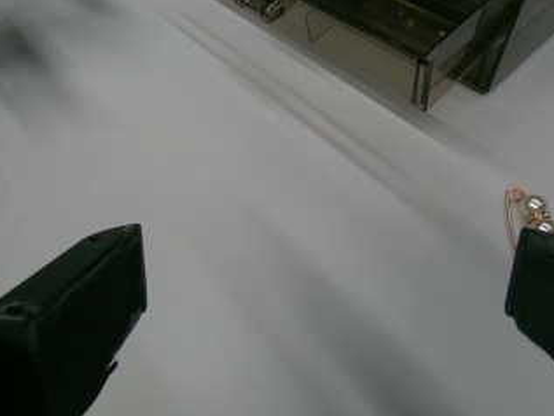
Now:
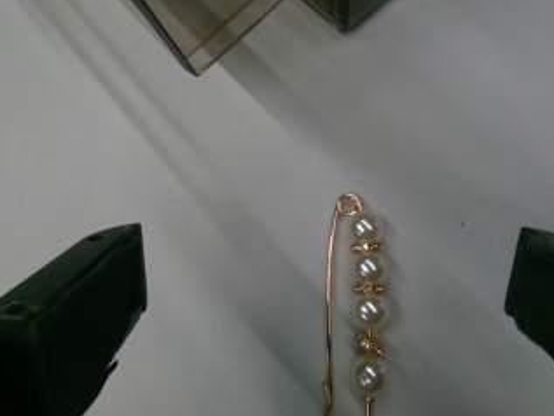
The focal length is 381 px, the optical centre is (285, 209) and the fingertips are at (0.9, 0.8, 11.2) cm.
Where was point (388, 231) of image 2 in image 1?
[551, 207]
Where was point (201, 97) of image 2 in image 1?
[394, 139]
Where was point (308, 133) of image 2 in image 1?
[475, 155]
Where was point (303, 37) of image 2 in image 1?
[455, 99]
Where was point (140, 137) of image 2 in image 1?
[353, 164]
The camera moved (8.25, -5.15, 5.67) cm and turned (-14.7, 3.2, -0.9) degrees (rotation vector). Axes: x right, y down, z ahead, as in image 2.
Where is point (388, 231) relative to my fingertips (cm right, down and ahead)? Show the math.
Same point in image 1: (551, 207)
Lens distortion: small
Corrected for the turn = (551, 207) rotated by (14.7, -3.2, 0.9) degrees = (529, 113)
Parallax in x = 529 − 388 = 141 px
Pixels from centre = 529 − 285 = 244 px
Depth = (focal length × move right − pixels from centre × move ahead) ÷ parallax = (381 × 8.25 − 244 × 5.67) ÷ 141 = (3143.25 − 1383.48) ÷ 141 = 1759.77 ÷ 141 = 12.5 cm
Right of the camera = (x − centre x) × depth ÷ focal length = (388 − 285) × 12.5 ÷ 381 = 3.4 cm
Down from the camera = (y − centre y) × depth ÷ focal length = (231 − 209) × 12.5 ÷ 381 = 0.7 cm
From the fingertips = (right, down, depth) − fingertips = (3.4, 0.7, 12.5) − (0.9, 0.8, 11.2) = (2.5, -0.1, 1.3) cm
If I closed now, would that point be between the fingertips? maybe
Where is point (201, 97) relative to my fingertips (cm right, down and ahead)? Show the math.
Same point in image 1: (394, 139)
Lens distortion: small
Corrected for the turn = (394, 139) rotated by (14.7, -3.2, 0.9) degrees = (381, 34)
Parallax in x = 381 − 201 = 180 px
Pixels from centre = 381 − 285 = 96 px
Depth = (focal length × move right − pixels from centre × move ahead) ÷ parallax = (381 × 8.25 − 96 × 5.67) ÷ 180 = (3143.25 − 544.32) ÷ 180 = 2598.93 ÷ 180 = 14.4 cm
Right of the camera = (x − centre x) × depth ÷ focal length = (201 − 285) × 14.4 ÷ 381 = -3.2 cm
Down from the camera = (y − centre y) × depth ÷ focal length = (97 − 209) × 14.4 ÷ 381 = -4.2 cm
From the fingertips = (right, down, depth) − fingertips = (-3.2, -4.2, 14.4) − (0.9, 0.8, 11.2) = (-4.1, -5.0, 3.2) cm
If I closed now, would that point be between the fingertips? no
